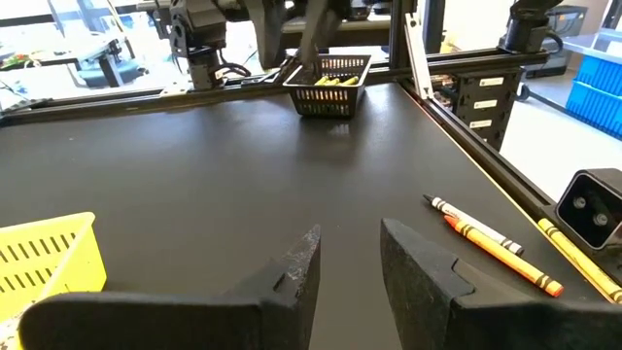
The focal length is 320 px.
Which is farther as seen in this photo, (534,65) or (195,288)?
(534,65)

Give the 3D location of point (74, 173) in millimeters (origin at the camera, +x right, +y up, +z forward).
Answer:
(-306, 6, 398)

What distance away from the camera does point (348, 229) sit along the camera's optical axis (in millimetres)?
275

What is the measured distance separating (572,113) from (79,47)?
10.216 feet

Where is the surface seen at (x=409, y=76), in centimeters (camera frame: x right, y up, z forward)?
(17.2, 18.3, 56.4)

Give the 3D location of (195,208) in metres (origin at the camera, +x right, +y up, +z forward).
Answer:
(-0.119, -0.031, 0.317)

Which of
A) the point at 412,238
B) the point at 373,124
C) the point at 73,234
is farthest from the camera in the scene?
the point at 373,124

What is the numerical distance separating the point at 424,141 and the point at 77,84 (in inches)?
121.21

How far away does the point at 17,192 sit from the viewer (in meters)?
0.371

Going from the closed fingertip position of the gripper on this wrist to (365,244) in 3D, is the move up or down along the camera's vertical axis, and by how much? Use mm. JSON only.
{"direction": "down", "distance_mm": 36}

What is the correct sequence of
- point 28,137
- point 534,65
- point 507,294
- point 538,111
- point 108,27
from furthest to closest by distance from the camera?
point 108,27 > point 538,111 > point 534,65 > point 28,137 > point 507,294

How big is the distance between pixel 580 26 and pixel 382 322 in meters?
3.345

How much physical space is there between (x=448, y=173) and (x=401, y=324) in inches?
11.10

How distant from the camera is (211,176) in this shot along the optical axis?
0.365 meters

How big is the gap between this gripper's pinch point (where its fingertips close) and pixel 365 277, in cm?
13.6

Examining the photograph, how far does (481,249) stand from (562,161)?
73.69 inches

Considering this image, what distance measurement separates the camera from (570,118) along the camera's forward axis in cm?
207.7

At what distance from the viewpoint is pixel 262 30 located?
284mm

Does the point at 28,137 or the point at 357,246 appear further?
the point at 28,137

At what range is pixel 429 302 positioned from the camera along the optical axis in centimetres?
6.4

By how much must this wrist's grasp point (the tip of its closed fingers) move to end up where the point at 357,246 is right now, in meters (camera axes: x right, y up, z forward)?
(0.025, -0.037, 0.148)

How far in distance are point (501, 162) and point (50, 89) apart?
331.4 centimetres

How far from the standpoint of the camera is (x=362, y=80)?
43.6cm

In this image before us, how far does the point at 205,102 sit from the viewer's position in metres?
0.566

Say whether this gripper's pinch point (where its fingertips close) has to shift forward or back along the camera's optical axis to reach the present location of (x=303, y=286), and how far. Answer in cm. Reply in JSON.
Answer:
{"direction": "back", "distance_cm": 4.0}

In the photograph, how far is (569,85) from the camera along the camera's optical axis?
97.95 inches
